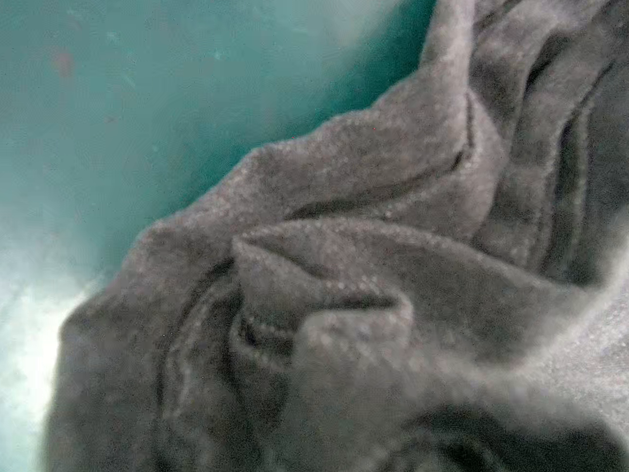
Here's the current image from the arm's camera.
How far away does the spot at pixel column 246, row 216 sit from the point where this was shot in metres? Roughly is fine. Leave out the unit.

0.08

Estimate depth: the spot at pixel column 189, row 206. (Unit: metres) Roughly is fine. Leave out the unit.

0.08

What distance is the spot at pixel column 422, row 471 from the camera at in metres? Roughly is fine. Leave out the unit.

0.08

Camera distance of the spot at pixel column 217, row 253 in metres? Roughly is fine. Leave out the unit.

0.08

quick q: the spot at pixel column 79, row 298 under 0.03 meters from the cam?

No.

In three-dimensional space, how far apart are the spot at pixel column 217, row 253 and the spot at pixel column 79, row 298 in metres? Roughly is fine. Leave out the unit.

0.03

how far away is the spot at pixel column 170, row 203 from the camera in this shot
(Unit: metres) Roughly is fine. Leave out the unit.

0.08

